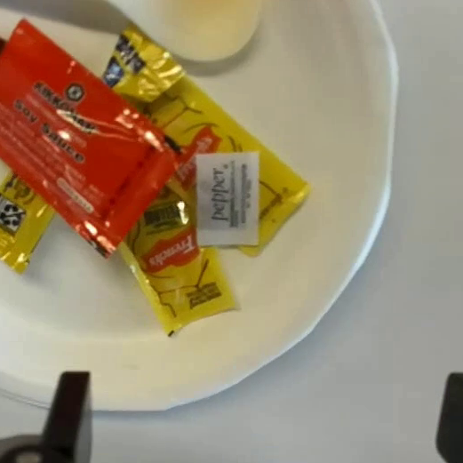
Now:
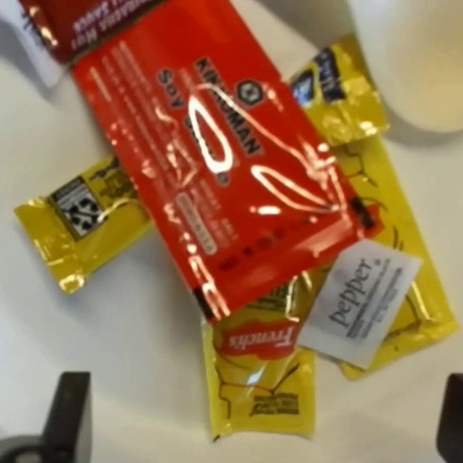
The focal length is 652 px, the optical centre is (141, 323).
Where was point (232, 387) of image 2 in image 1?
[167, 293]
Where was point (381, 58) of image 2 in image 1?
[155, 25]
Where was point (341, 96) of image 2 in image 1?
[143, 64]
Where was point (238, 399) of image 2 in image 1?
[175, 300]
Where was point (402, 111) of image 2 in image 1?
[189, 55]
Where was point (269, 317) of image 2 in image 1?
[170, 235]
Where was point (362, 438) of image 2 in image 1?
[274, 295]
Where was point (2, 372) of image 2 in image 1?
[6, 341]
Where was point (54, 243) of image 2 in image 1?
out of view
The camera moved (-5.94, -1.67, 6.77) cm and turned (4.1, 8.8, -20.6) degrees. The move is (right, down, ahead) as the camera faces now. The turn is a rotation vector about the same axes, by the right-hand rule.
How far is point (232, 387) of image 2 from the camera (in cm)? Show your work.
Same point in image 1: (167, 293)
Lens distortion: small
With the camera's turn undone = (167, 293) rotated by (-4.1, -8.8, 20.6) degrees = (69, 332)
Disparity in x = 69 - 232 = -163 px
Pixels from centre = 69 - 141 = -72 px
Depth = (focal length * move right - pixels from centre * move ahead) / disparity = (652 * (-5.94) - (-72) * 6.77) / (-163) = (-3872.88 - (-487.44)) / (-163) = -3385.44 / (-163) = 20.8 cm
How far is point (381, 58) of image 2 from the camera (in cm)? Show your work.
Same point in image 1: (155, 25)
Lens distortion: small
With the camera's turn undone = (155, 25) rotated by (-4.1, -8.8, 20.6) degrees = (151, 85)
Disparity in x = 151 - 381 = -230 px
Pixels from centre = 151 - 141 = 10 px
Depth = (focal length * move right - pixels from centre * move ahead) / disparity = (652 * (-5.94) - 10 * 6.77) / (-230) = (-3872.88 - 67.7) / (-230) = -3940.58 / (-230) = 17.1 cm
